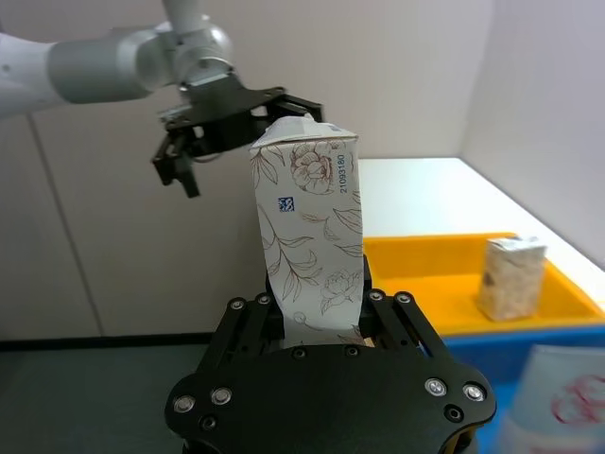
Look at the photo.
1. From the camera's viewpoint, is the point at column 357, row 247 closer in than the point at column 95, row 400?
Yes
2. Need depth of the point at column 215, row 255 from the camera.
Around 1053mm
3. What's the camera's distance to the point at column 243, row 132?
Around 302mm
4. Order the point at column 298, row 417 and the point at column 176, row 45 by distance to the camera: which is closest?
The point at column 298, row 417
